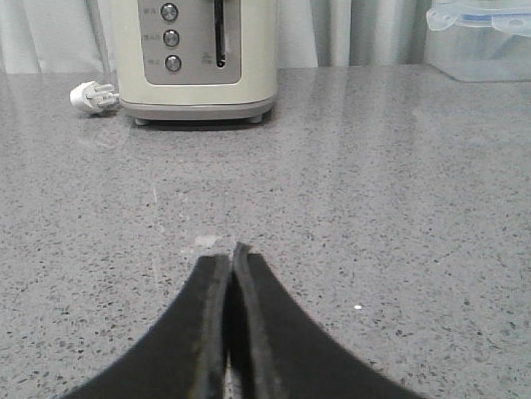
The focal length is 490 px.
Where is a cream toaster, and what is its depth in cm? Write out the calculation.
Position in the image: (193, 35)
Endpoints: (114, 40), (277, 40)
Size in pixels = 277 - 114 = 163 px
Actual size ~ 13.9 cm
Distance from the camera = focal length * actual size / size in pixels = 490 * 13.9 / 163 = 41.8 cm
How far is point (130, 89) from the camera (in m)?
0.43
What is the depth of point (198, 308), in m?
0.09
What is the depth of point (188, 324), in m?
0.09
